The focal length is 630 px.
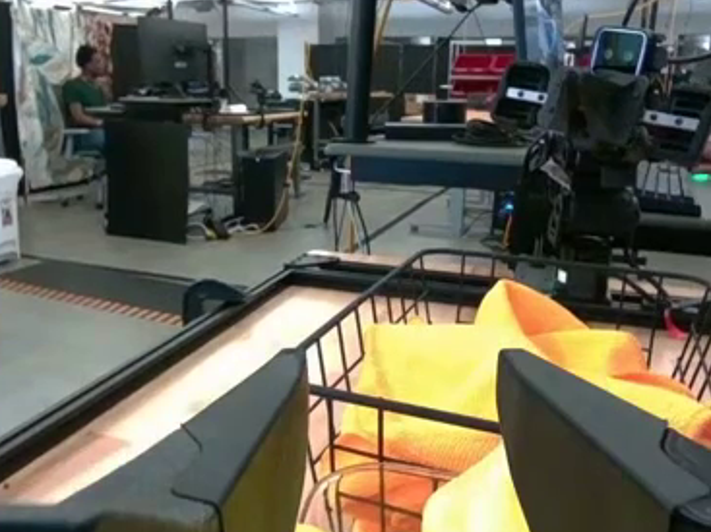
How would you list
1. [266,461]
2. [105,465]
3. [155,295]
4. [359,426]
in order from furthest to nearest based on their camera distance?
1. [155,295]
2. [105,465]
3. [359,426]
4. [266,461]

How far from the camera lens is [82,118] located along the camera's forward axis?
507.2 centimetres

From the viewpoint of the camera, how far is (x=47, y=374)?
7.878 ft

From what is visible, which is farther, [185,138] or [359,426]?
[185,138]

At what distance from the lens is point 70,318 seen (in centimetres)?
294.8

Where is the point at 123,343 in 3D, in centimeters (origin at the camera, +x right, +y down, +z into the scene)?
(-100.4, 33.4, 269.3)

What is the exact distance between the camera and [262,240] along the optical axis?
436.7 centimetres

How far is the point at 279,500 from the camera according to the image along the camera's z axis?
8.0cm

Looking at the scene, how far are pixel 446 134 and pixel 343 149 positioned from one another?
9.34 inches

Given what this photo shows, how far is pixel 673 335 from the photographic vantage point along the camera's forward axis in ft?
2.195

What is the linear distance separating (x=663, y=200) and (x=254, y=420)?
40.82 inches

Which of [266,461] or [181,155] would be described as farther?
[181,155]

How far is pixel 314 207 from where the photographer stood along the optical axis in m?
5.152

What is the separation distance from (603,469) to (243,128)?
5.189 m

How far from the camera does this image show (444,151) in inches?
42.72

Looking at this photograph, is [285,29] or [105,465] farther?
[285,29]

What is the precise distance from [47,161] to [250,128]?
171.9cm

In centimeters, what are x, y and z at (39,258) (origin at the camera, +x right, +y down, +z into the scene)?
(-197.0, -4.9, 387.6)

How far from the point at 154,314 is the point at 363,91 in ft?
7.143

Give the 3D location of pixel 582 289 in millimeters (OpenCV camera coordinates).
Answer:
(259, 26, 720)

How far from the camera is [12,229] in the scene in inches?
146.95

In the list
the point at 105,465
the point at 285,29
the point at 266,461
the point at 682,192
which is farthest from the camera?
the point at 285,29

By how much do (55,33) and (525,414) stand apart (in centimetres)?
599.2
